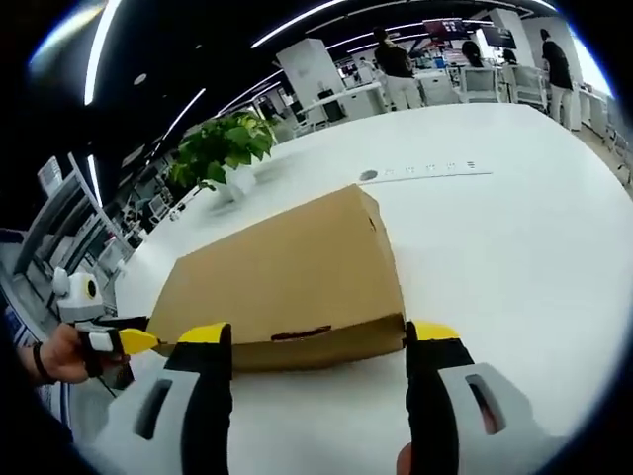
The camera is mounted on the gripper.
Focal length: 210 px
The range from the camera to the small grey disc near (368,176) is 40.5 centimeters.
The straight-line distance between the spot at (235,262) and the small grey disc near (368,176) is 31.8 centimeters.
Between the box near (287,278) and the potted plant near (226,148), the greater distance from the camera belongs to the potted plant.
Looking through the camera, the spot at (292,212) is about 21.1 centimeters away.
